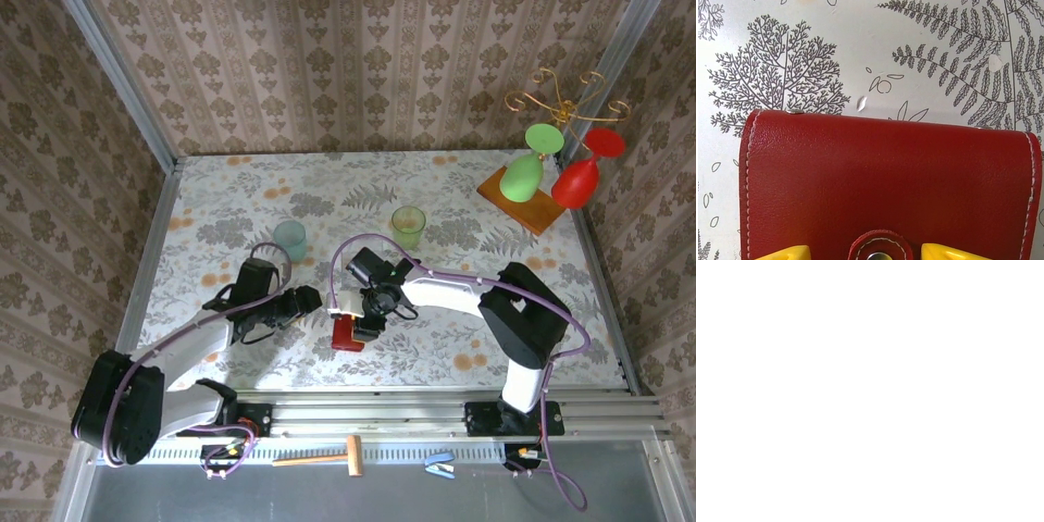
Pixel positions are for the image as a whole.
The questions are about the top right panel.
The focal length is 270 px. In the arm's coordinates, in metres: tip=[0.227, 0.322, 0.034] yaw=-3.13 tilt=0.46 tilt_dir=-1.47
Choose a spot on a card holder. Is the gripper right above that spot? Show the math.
Card holder: at (888, 183)
Going straight down, the gripper lands at: (866, 257)
Offset right in the image ≈ 0.008 m
Offset up in the image ≈ 0.026 m
Image right, in the arm's axes = (cos(yaw), sin(yaw)) = (cos(-3.13), sin(-3.13)) = (-1.000, -0.012)
Image up, in the arm's axes = (-sin(yaw), cos(yaw)) = (0.012, -1.000)
Move = offset right × image right + offset up × image up = 0.008 × (-1.000, -0.012) + 0.026 × (0.012, -1.000) = (-0.008, -0.026) m
New position = tip + move = (0.227, 0.322) + (-0.008, -0.026) = (0.219, 0.296) m
Distance to move = √((-0.008)² + (-0.026)²) = 0.027 m
Lined up (within 0.02 m)? 0.027 ≥ 0.02, so no
